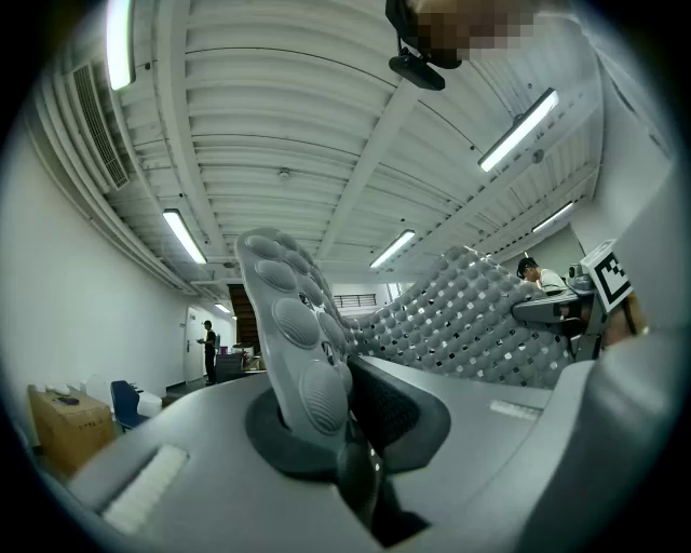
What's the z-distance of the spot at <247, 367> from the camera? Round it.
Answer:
2.5 m
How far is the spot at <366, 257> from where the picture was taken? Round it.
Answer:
3.5 m
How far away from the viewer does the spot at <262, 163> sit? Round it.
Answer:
1.3 m
